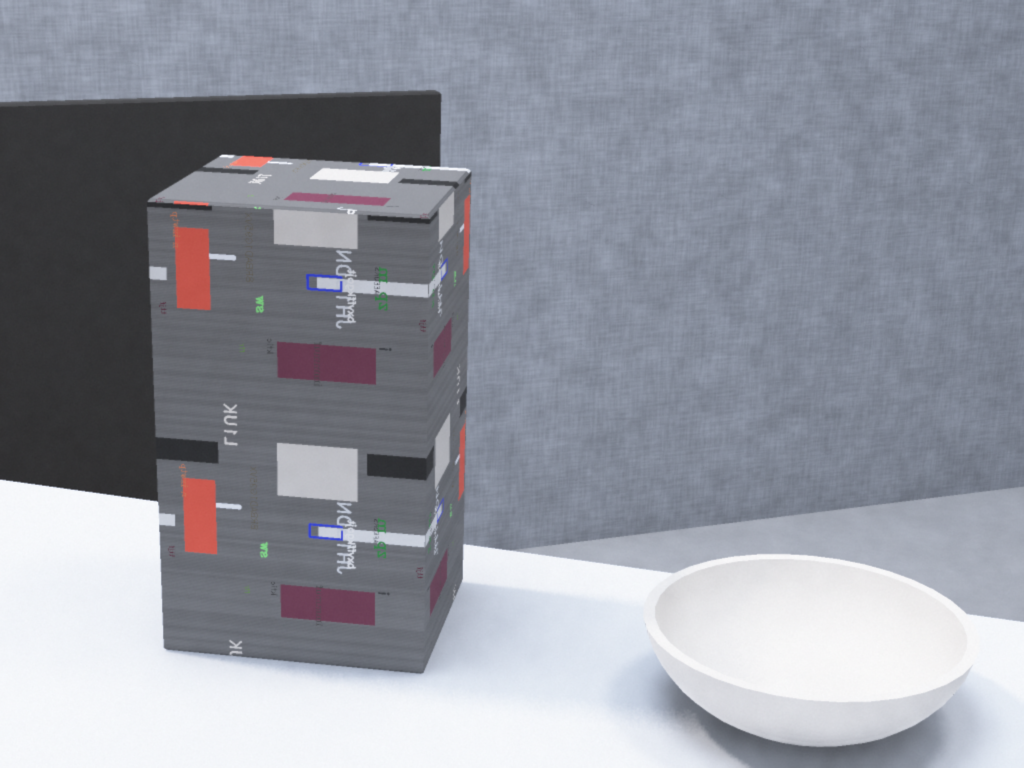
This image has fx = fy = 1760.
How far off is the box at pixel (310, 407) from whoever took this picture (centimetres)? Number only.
44.5
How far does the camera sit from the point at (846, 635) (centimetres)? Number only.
47.5
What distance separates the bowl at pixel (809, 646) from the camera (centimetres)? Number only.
47.5
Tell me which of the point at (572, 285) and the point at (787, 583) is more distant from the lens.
point at (572, 285)
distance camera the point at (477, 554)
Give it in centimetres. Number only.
54.0
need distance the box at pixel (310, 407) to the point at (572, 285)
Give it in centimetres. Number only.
273.7
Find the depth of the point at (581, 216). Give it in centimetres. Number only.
313.6
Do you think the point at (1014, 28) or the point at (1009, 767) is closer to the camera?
point at (1009, 767)
